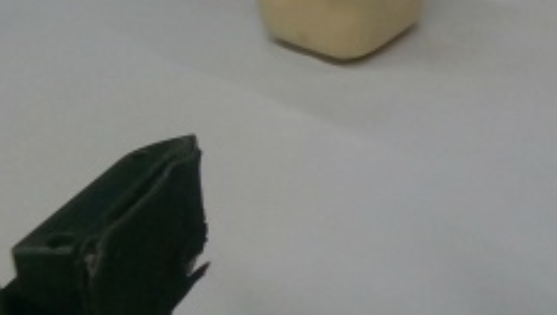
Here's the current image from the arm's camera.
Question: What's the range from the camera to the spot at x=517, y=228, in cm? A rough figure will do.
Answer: Maybe 19 cm.

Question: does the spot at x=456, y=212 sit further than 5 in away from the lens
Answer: yes

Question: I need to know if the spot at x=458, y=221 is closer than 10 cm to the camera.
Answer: no

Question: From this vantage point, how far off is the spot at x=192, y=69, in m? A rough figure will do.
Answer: 0.32 m from the camera.

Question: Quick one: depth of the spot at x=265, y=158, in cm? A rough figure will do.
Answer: 24 cm.

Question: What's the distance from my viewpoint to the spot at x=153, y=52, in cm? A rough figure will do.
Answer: The spot at x=153, y=52 sits about 34 cm away.

